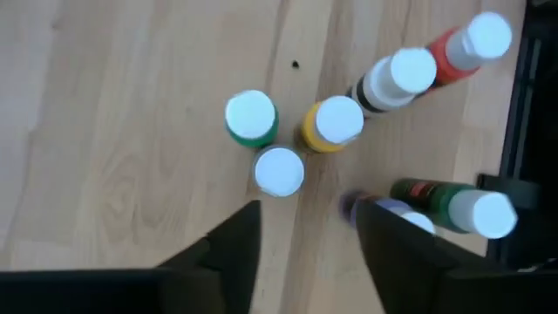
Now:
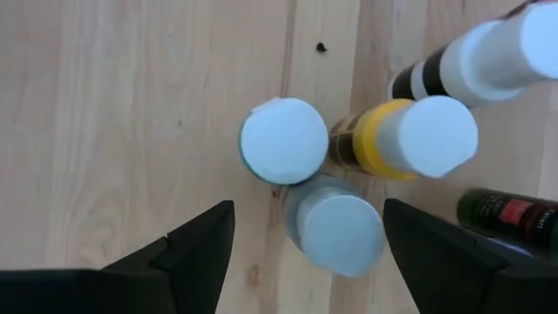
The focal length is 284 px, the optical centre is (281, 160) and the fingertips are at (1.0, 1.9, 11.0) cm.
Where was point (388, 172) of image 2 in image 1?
[317, 145]
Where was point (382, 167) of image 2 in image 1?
[316, 142]
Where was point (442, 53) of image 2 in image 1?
[365, 76]
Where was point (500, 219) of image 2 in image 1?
[410, 194]
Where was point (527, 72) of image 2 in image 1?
[401, 90]
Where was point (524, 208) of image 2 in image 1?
[423, 186]
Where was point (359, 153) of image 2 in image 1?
[303, 135]
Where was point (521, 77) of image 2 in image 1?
[401, 93]
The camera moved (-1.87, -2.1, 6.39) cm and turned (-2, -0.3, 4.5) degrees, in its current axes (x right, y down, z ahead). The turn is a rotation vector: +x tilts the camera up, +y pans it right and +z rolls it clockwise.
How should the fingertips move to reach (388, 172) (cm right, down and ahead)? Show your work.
Same point in image 1: (317, 145)
Lens distortion: small
Without the rotation = (317, 145) rotated by (2, 0.3, -4.5) degrees = (317, 132)
Disparity in x = 317 - 388 = -71 px
Pixels from centre = 317 - 281 = 36 px
Depth = (focal length × move right - pixels from centre × move ahead) / disparity = (284 × (-1.87) - 36 × 6.39) / (-71) = (-531.08 - 230.04) / (-71) = -761.12 / (-71) = 10.7 cm
Right of the camera = (x - centre x) × depth / focal length = (388 - 281) × 10.7 / 284 = 4.0 cm
Down from the camera = (y - centre y) × depth / focal length = (172 - 160) × 10.7 / 284 = 0.5 cm
From the fingertips = (right, down, depth) - fingertips = (4.0, 0.5, 10.7) - (1.0, 1.9, 11.0) = (3.0, -1.4, -0.3) cm
Between the fingers? maybe
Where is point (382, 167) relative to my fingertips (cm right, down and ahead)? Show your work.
Same point in image 1: (316, 142)
Lens distortion: small
Without the rotation = (316, 142) rotated by (2, 0.3, -4.5) degrees = (316, 129)
Disparity in x = 316 - 382 = -66 px
Pixels from centre = 316 - 281 = 35 px
Depth = (focal length × move right - pixels from centre × move ahead) / disparity = (284 × (-1.87) - 35 × 6.39) / (-66) = (-531.08 - 223.65) / (-66) = -754.73 / (-66) = 11.4 cm
Right of the camera = (x - centre x) × depth / focal length = (382 - 281) × 11.4 / 284 = 4.1 cm
Down from the camera = (y - centre y) × depth / focal length = (167 - 160) × 11.4 / 284 = 0.3 cm
From the fingertips = (right, down, depth) - fingertips = (4.1, 0.3, 11.4) - (1.0, 1.9, 11.0) = (3.1, -1.6, 0.4) cm
Between the fingers? maybe
